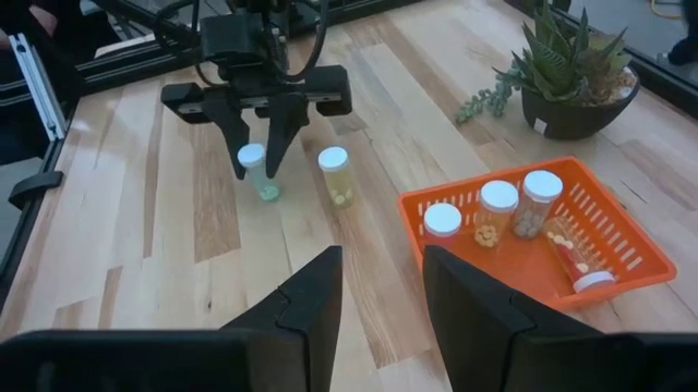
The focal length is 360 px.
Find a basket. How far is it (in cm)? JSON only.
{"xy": [521, 262], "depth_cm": 29.2}
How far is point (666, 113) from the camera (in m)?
0.38
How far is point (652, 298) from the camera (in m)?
0.26
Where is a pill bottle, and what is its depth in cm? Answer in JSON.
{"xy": [251, 154], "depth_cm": 33.2}
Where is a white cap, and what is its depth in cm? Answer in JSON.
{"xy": [442, 216], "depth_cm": 25.8}
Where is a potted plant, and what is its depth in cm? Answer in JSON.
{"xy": [573, 76], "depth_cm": 31.3}
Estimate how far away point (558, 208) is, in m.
0.30
